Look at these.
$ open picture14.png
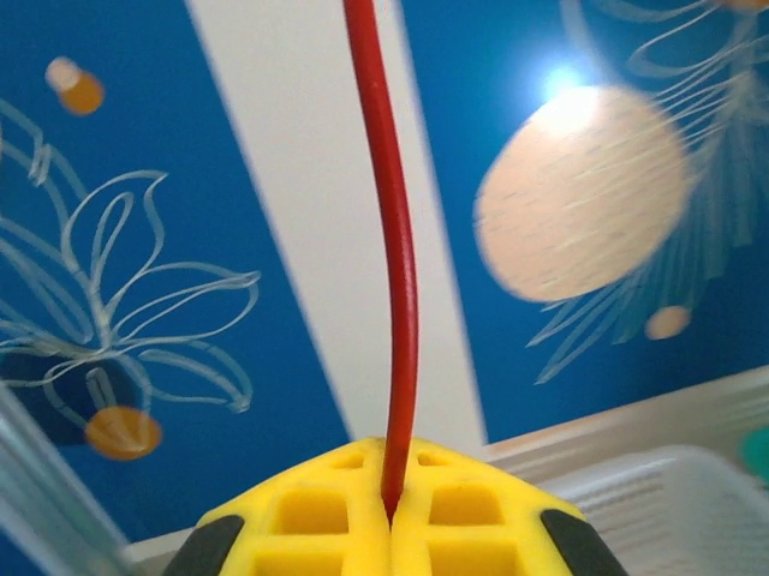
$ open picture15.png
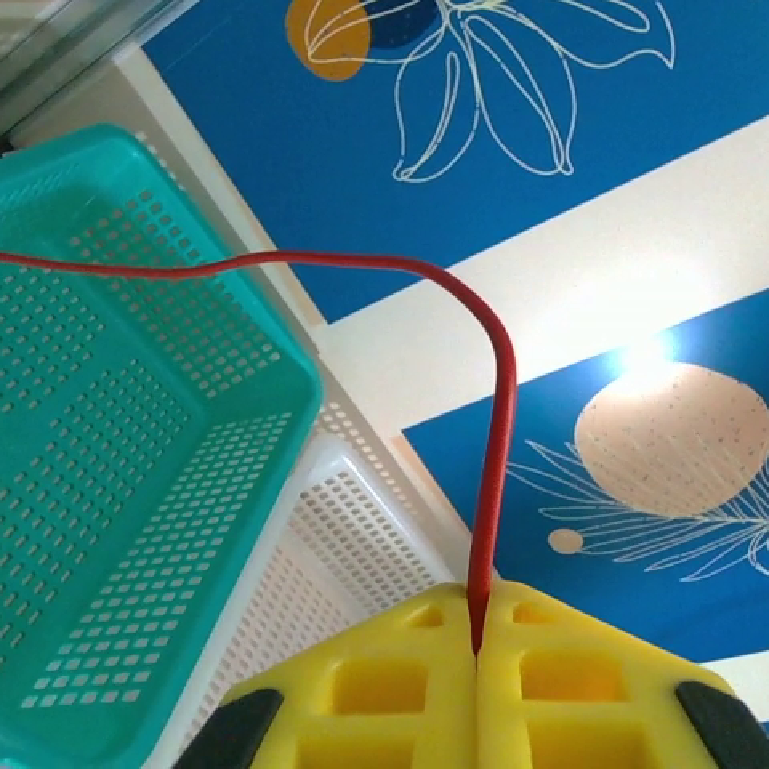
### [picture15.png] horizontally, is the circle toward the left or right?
right

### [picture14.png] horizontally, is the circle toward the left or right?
right

